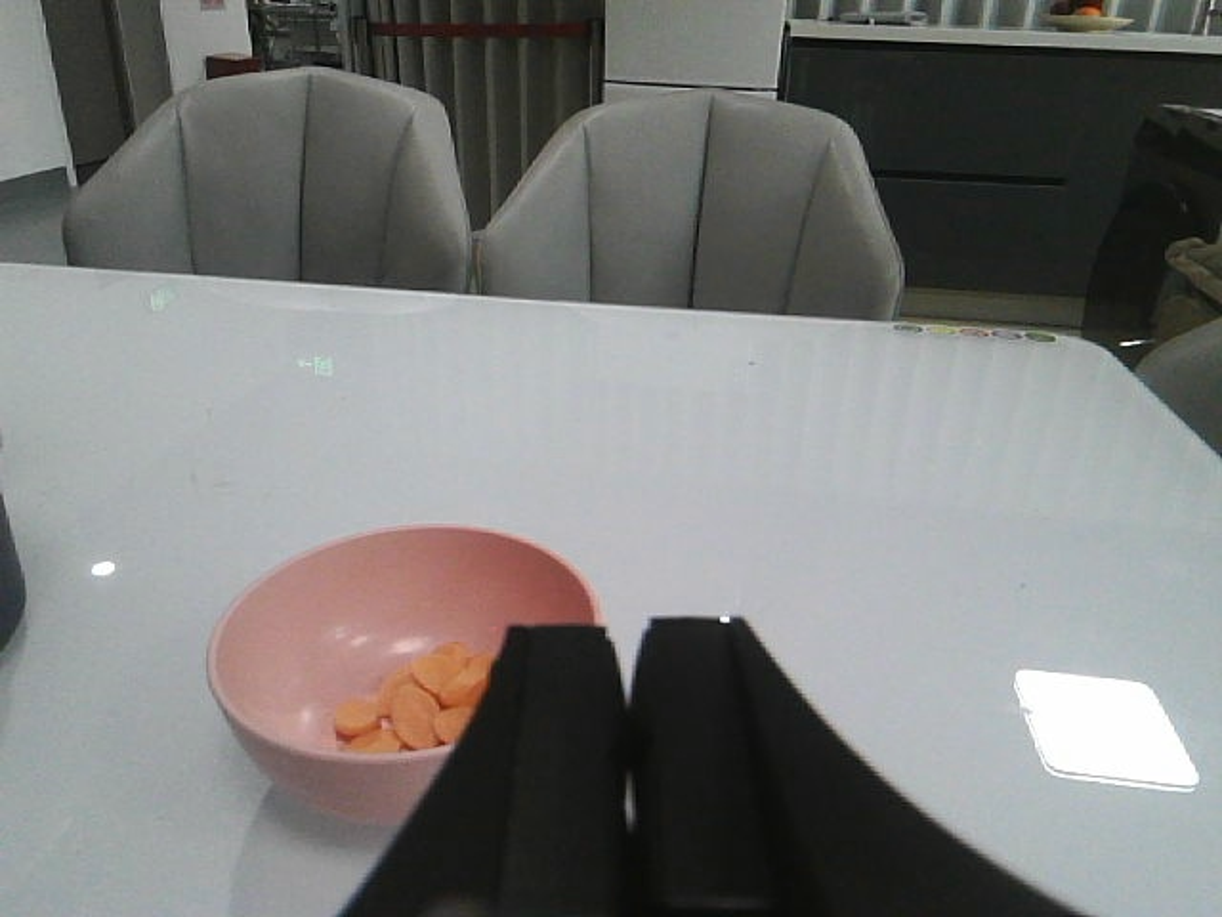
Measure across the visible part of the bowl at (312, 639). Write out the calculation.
True size ≈ 13.2 cm
Opposite edges: (260, 768), (498, 531)
Apparent size = sqrt((498 - 260)^2 + (768 - 531)^2) = 336 px
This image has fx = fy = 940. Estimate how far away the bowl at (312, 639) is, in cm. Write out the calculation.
Distance = focal length * true size / apparent size = 940 * 13.2 / 336 = 36.9 cm
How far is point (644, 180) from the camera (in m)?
1.144
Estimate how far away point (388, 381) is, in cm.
70.8
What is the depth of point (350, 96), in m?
1.181
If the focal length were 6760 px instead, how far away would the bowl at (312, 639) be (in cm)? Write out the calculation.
Distance = focal length * true size / apparent size = 6760 * 13.2 / 336 = 265.6 cm
